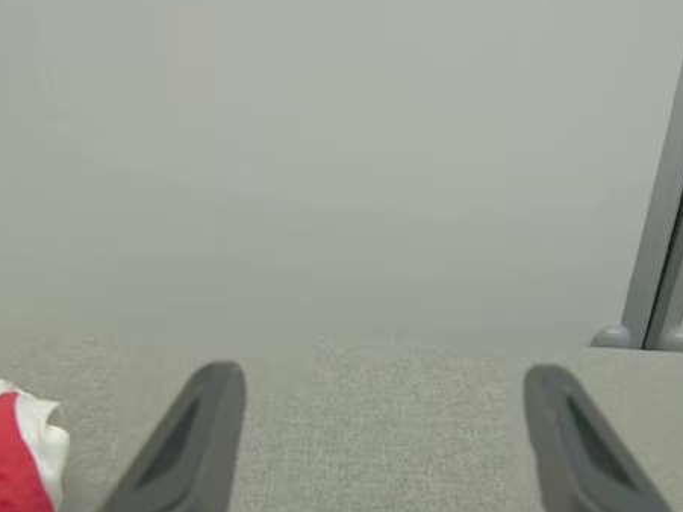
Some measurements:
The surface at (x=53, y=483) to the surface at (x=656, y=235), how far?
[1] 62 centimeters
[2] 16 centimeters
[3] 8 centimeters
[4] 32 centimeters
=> [1]
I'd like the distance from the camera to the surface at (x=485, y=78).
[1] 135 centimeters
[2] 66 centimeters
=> [2]
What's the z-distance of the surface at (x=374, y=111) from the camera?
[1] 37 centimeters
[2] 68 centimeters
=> [2]
